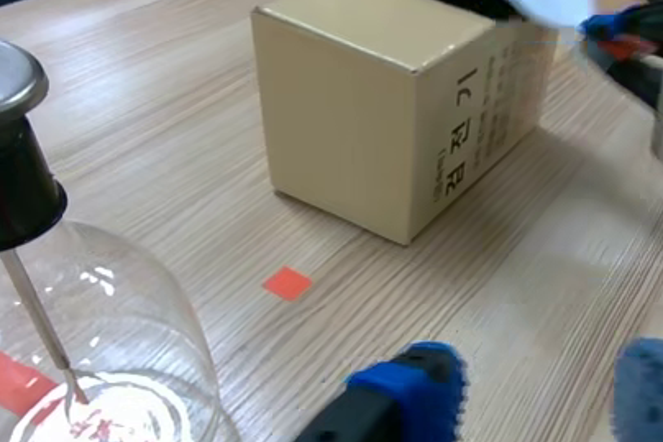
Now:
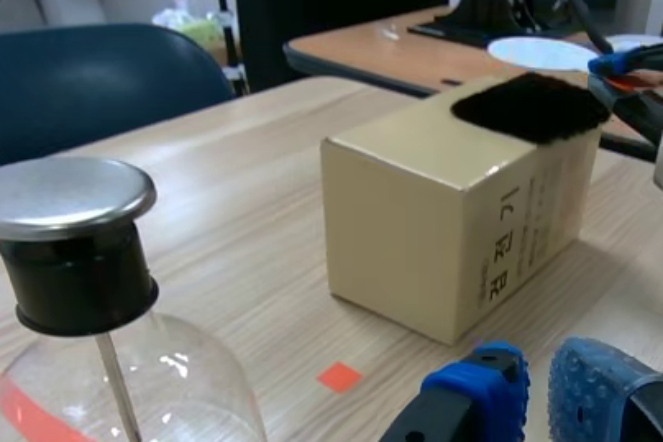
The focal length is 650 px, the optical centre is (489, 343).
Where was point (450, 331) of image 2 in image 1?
[404, 230]
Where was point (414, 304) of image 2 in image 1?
[365, 201]
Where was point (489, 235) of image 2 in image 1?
[445, 124]
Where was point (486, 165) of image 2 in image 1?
[441, 42]
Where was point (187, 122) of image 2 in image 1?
out of view
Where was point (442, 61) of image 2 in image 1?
out of view
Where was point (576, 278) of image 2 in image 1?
[537, 170]
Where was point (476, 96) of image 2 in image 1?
out of view
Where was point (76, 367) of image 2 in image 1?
out of view
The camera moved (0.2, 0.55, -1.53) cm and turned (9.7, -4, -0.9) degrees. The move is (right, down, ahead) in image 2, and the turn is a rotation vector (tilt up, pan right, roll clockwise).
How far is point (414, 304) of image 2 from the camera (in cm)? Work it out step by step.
Match in image 1: (365, 201)
Lens distortion: small
Corrected for the turn = (365, 201) rotated by (-9.7, 4, 0.9) degrees = (415, 313)
Disparity in y = 313 − 304 = 9 px, too small to triangulate
Depth ≈ 37.1 cm
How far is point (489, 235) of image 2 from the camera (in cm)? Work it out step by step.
Match in image 1: (445, 124)
Lens distortion: small
Corrected for the turn = (445, 124) rotated by (-9.7, 4, 0.9) degrees = (494, 241)
Disparity in y = 241 − 235 = 6 px, too small to triangulate
Depth ≈ 34.9 cm
